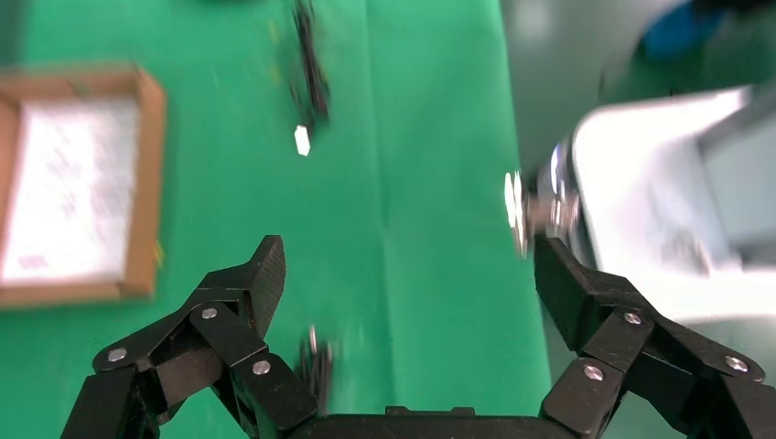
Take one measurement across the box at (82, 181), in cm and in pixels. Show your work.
True size ≈ 24.9 cm
Edges: (82, 69), (82, 300)
Apparent size = 300 - 69 = 231 px
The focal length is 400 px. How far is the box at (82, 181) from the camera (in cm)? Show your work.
Distance from the camera = focal length × true size / apparent size = 400 × 24.9 / 231 = 43.1 cm
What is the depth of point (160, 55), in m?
0.475
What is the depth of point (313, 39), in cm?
47.1
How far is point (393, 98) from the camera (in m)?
0.450
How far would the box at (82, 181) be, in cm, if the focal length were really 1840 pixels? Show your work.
Distance from the camera = focal length × true size / apparent size = 1840 × 24.9 / 231 = 198.3 cm
